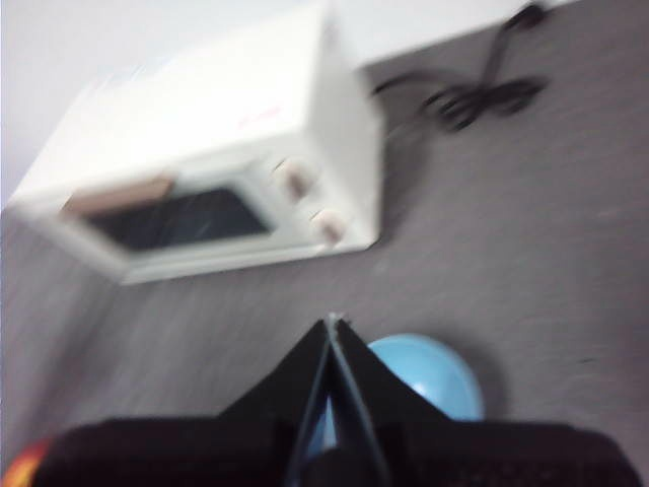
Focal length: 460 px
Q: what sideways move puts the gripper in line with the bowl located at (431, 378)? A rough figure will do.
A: right by 3 in
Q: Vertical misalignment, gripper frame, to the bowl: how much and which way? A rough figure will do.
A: down by 7 in
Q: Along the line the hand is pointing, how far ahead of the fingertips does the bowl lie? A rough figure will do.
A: about 8 in
